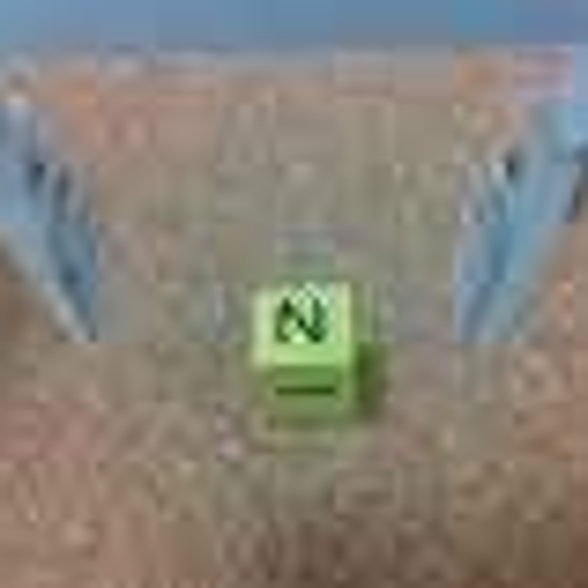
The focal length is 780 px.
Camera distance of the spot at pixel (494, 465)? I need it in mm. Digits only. 266
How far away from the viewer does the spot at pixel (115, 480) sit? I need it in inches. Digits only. 11
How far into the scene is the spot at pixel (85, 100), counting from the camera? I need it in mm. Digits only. 425
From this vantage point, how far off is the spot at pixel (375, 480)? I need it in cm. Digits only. 27
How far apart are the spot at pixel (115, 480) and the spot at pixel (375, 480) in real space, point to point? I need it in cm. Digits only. 9
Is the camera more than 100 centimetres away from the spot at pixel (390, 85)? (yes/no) no
